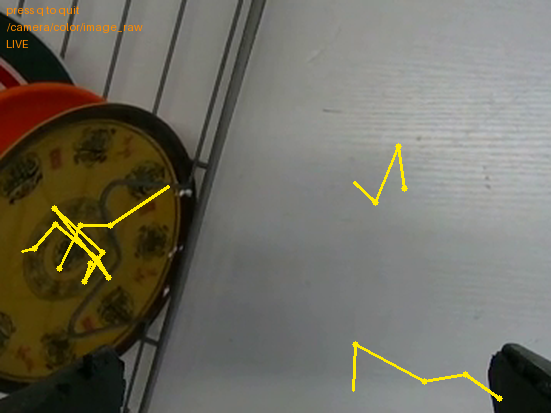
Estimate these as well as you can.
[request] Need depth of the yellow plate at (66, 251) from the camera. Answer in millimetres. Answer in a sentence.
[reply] Its depth is about 304 mm.
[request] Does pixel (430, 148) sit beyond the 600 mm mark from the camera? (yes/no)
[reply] no
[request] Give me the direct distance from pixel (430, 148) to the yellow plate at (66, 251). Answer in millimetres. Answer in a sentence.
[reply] That's roughly 202 mm.
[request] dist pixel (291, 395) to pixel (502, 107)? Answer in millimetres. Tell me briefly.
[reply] 210 mm
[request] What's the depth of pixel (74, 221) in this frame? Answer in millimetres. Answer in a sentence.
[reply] That's 301 mm.
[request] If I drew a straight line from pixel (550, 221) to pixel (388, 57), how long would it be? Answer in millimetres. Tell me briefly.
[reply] roughly 130 mm
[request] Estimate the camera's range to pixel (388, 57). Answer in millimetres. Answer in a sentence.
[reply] Its depth is about 343 mm.
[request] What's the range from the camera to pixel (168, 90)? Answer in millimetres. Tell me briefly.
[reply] Roughly 363 mm from the viewpoint.
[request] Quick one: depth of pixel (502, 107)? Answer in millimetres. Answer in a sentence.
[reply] That's 335 mm.
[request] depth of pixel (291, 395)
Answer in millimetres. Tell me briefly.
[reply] 367 mm.
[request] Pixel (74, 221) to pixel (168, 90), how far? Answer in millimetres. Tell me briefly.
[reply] Estimated: 103 mm.
